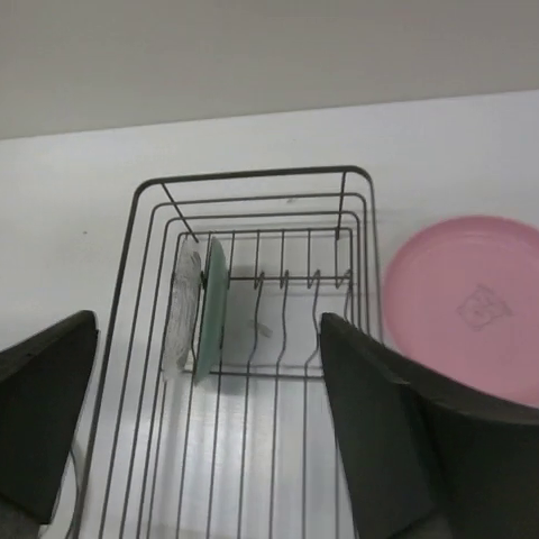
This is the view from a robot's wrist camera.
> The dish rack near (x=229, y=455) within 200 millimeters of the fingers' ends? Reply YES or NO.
NO
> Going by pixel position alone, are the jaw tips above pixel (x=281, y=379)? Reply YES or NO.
YES.
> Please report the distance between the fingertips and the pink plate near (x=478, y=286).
Around 0.415 meters to the pink plate near (x=478, y=286).
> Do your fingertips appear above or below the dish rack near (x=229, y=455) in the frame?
In the frame, the fingertips are above the dish rack near (x=229, y=455).
